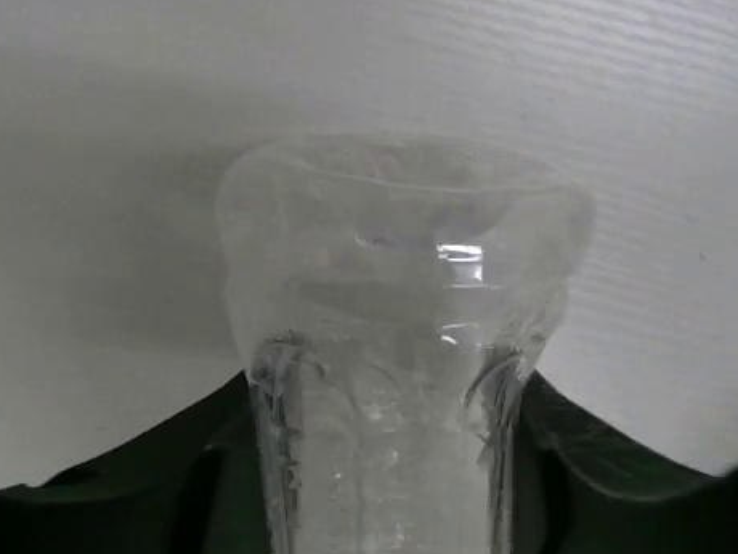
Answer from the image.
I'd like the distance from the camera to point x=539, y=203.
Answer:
Roughly 15.6 centimetres.
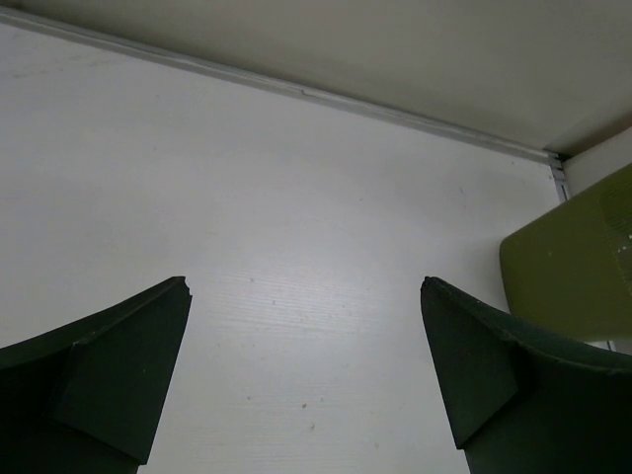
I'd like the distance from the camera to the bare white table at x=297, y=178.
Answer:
Roughly 60.2 centimetres.
